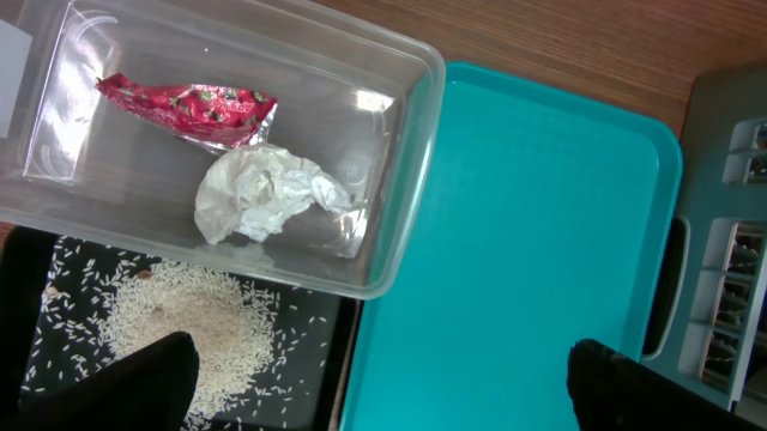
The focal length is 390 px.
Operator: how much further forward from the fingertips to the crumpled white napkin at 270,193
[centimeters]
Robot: 23.2
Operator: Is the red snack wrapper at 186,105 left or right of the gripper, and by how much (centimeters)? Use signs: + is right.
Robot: -16.1
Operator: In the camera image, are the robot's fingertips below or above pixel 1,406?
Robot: above
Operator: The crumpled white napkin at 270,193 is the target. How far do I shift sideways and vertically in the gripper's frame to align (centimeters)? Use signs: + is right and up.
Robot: -9.7, -5.5
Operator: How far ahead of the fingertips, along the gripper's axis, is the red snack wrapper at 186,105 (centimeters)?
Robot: 24.9
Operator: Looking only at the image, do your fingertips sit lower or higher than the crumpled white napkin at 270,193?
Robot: lower
